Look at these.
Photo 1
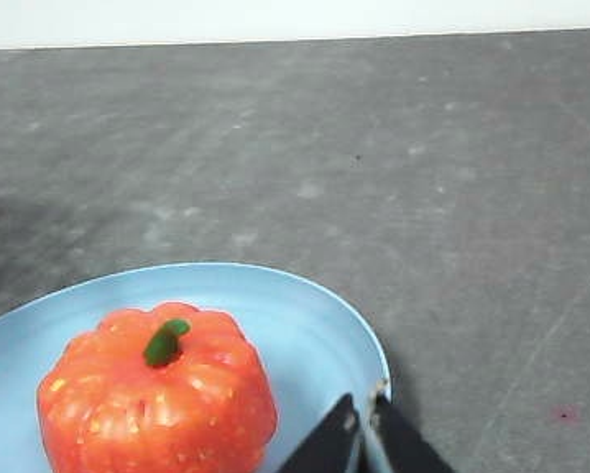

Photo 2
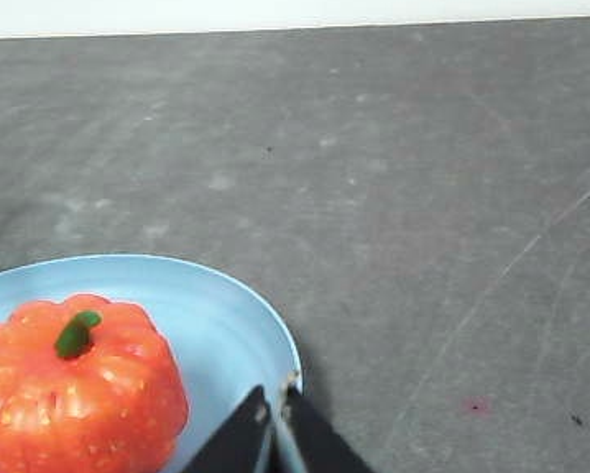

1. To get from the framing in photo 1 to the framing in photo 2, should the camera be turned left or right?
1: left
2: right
2
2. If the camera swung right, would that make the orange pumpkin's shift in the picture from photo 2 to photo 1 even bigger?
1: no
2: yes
1
